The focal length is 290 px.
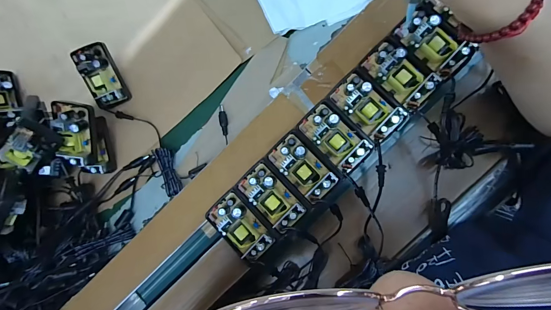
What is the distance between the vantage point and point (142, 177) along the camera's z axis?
425mm

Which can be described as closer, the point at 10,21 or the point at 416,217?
the point at 416,217

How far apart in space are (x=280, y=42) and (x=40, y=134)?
31.0 centimetres

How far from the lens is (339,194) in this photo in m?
0.38

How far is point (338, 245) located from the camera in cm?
37.1

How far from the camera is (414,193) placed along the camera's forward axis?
14.48 inches

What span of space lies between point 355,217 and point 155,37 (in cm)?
37.1

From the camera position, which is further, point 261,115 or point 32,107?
point 32,107

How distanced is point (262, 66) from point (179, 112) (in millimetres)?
135

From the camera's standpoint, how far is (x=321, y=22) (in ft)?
1.28

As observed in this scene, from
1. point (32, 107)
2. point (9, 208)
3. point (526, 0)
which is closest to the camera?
point (526, 0)

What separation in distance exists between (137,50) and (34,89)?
174 mm

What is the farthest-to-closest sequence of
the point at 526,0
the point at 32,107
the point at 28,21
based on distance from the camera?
the point at 28,21 > the point at 32,107 > the point at 526,0

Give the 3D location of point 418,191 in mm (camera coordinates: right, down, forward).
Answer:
(183, 47, 367)

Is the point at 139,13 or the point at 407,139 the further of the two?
the point at 139,13

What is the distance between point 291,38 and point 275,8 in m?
0.04

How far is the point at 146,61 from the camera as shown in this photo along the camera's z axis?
42.0cm

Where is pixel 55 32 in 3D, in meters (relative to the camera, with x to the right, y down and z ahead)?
(-0.322, -0.179, 0.437)

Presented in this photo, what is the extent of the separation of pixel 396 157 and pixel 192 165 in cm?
26.9

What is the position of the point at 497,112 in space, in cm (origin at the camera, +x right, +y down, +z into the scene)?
(27.1, -5.2, 35.0)

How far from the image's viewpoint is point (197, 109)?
412 millimetres

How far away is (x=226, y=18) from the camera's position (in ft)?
1.33

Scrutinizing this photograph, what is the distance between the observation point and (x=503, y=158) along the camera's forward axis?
0.34 metres
